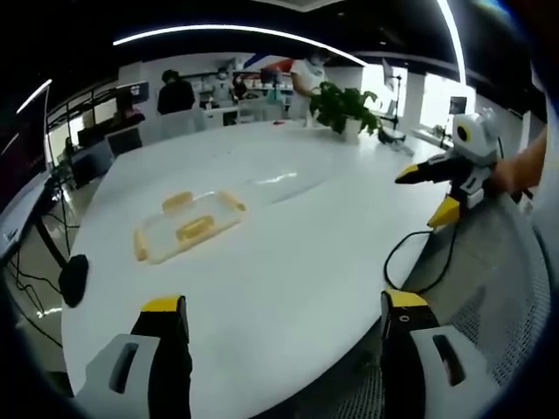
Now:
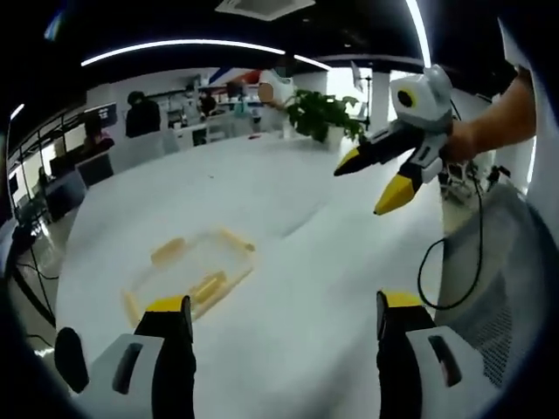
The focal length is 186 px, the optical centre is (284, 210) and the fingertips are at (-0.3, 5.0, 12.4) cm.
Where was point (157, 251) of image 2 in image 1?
[167, 201]
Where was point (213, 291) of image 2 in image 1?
[201, 231]
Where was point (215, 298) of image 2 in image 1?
[203, 236]
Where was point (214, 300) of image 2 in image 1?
[202, 238]
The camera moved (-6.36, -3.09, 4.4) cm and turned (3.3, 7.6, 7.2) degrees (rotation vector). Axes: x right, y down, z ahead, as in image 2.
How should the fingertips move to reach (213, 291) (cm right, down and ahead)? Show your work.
Same point in image 1: (201, 231)
Lens distortion: large, but it has little effect on this depth
Without the rotation = (201, 231) rotated by (-3.3, -7.6, -7.2) degrees = (173, 257)
Parallax in x = 173 - 213 = -40 px
Pixels from centre = 173 - 284 = -111 px
Depth = (focal length * move right - pixels from centre * move ahead) / parallax = (186 * (-6.36) - (-111) * 4.4) / (-40) = (-1182.96 - (-488.4)) / (-40) = -694.56 / (-40) = 17.4 cm
Right of the camera ~ -7.5 cm
Down from the camera ~ 8.8 cm
From the fingertips = (right, down, depth) - fingertips = (-7.5, 8.8, 17.4) - (-0.3, 5.0, 12.4) = (-7.2, 3.8, 5.0) cm
Between the fingers? no
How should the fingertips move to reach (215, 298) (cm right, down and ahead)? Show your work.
Same point in image 1: (203, 236)
Lens distortion: large, but it has little effect on this depth
Without the rotation = (203, 236) rotated by (-3.3, -7.6, -7.2) degrees = (176, 262)
Parallax in x = 176 - 215 = -39 px
Pixels from centre = 176 - 284 = -108 px
Depth = (focal length * move right - pixels from centre * move ahead) / parallax = (186 * (-6.36) - (-108) * 4.4) / (-39) = (-1182.96 - (-475.2)) / (-39) = -707.76 / (-39) = 18.1 cm
Right of the camera ~ -7.7 cm
Down from the camera ~ 9.8 cm
From the fingertips = (right, down, depth) - fingertips = (-7.7, 9.8, 18.1) - (-0.3, 5.0, 12.4) = (-7.4, 4.8, 5.7) cm
Between the fingers? no
